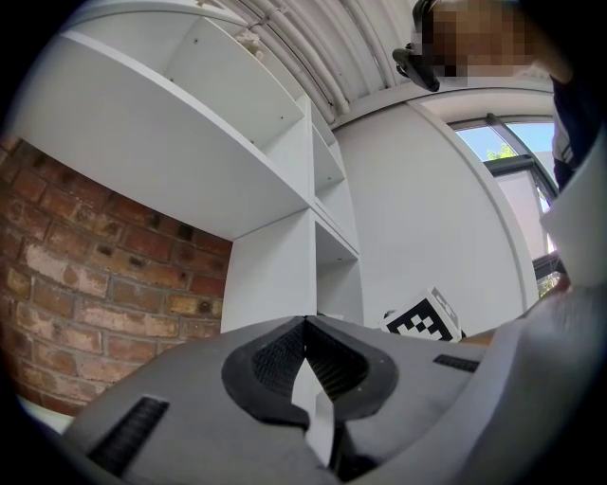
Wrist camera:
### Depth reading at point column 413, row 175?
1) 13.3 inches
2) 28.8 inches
2) 28.8 inches

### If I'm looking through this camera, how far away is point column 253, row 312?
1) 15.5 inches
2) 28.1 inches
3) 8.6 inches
3) 8.6 inches

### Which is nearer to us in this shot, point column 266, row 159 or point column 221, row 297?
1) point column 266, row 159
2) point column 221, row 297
1) point column 266, row 159

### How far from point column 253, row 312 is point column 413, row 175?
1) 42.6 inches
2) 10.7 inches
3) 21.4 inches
1) 42.6 inches

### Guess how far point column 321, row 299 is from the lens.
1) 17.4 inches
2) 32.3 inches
1) 17.4 inches

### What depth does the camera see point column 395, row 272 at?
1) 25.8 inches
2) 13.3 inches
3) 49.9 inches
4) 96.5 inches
1) 25.8 inches

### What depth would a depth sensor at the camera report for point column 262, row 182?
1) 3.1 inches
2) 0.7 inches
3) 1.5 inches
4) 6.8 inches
4) 6.8 inches

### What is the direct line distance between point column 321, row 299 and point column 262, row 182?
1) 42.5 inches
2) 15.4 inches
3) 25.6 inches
2) 15.4 inches

